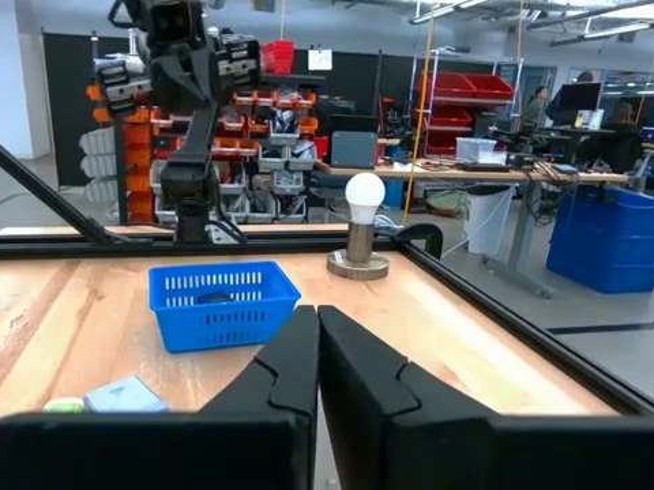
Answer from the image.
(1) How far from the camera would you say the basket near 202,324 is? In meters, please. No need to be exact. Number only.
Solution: 0.44
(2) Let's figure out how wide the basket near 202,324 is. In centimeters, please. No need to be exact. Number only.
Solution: 14
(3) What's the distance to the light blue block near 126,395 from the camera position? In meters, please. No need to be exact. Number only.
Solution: 0.34
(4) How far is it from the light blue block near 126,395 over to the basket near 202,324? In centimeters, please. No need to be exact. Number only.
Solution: 12
